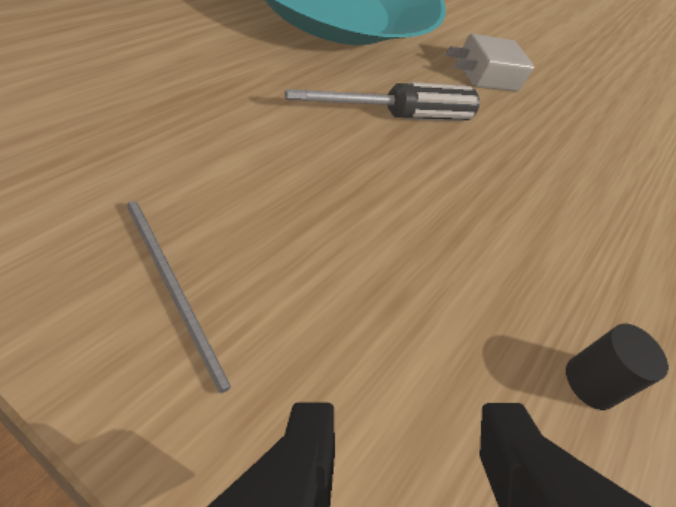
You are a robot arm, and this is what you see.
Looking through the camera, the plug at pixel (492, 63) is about thirteen inches away.
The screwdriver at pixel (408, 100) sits eleven inches from the camera.
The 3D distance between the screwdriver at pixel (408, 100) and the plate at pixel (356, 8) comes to four inches.
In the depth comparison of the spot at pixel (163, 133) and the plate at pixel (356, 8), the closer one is the spot at pixel (163, 133).
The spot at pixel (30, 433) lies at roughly six inches from the camera.
